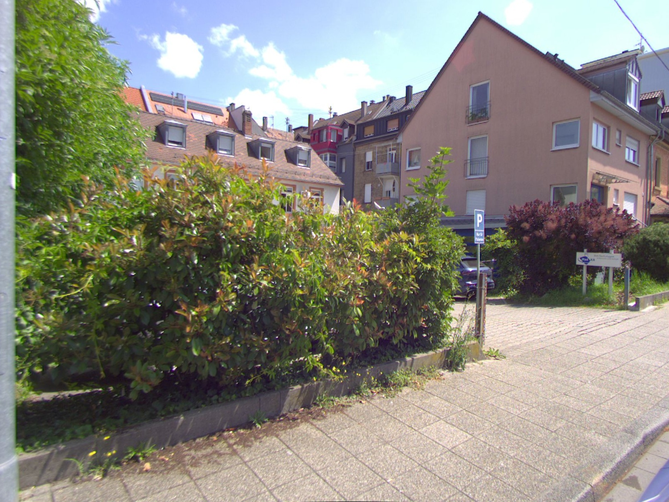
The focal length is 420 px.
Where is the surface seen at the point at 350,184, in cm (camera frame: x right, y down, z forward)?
(187, -719, 4678)

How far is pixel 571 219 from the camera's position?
35.0 ft

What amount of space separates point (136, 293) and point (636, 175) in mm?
25028

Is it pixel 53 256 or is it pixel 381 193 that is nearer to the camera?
pixel 53 256

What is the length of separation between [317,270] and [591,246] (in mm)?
9733

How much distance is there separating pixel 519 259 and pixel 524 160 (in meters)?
9.06

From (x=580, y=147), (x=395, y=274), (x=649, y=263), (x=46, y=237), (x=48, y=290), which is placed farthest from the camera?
(x=580, y=147)

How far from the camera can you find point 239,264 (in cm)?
289

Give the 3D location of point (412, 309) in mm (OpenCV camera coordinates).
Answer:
(2077, 1483, 10923)

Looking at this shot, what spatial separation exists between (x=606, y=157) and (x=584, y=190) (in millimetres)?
2483

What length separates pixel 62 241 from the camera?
2.65 meters

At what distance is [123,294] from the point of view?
2707 millimetres

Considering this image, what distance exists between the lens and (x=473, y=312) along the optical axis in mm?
9509

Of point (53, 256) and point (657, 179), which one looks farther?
point (657, 179)

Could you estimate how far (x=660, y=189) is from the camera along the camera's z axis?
920 inches

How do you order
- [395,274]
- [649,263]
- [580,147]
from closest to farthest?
[395,274]
[649,263]
[580,147]

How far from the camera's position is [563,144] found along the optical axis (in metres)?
18.1

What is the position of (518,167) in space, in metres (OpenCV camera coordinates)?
(8.93, -3.91, 19.67)

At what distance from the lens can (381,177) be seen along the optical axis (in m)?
43.2

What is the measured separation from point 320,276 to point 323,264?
12 cm

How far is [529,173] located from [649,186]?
8.38 meters

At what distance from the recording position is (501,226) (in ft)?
60.5
